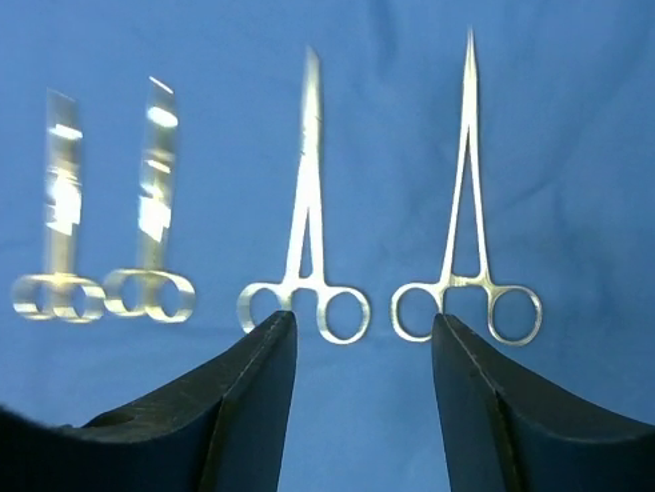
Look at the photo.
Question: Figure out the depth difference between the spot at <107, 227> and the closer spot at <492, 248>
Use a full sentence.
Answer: The spot at <107, 227> is more remote from the camera than the spot at <492, 248> by 5.5 centimeters.

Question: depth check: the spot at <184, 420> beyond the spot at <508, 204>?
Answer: no

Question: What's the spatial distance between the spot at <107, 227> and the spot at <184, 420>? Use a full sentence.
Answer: The actual distance between the spot at <107, 227> and the spot at <184, 420> is close to 27.3 centimeters.

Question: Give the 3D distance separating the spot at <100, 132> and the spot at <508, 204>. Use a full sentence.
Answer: Measured in 3D, the distance from the spot at <100, 132> to the spot at <508, 204> is 23.8 centimeters.

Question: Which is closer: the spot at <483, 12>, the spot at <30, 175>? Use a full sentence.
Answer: Between the spot at <483, 12> and the spot at <30, 175>, the one that comes first in depth is the spot at <483, 12>.

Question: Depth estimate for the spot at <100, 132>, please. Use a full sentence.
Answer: From the viewpoint of this photo, the spot at <100, 132> is 32.0 centimeters away.

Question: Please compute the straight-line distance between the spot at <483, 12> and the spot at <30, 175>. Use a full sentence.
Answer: The spot at <30, 175> lies at a distance from the spot at <483, 12> of about 28.1 centimeters.

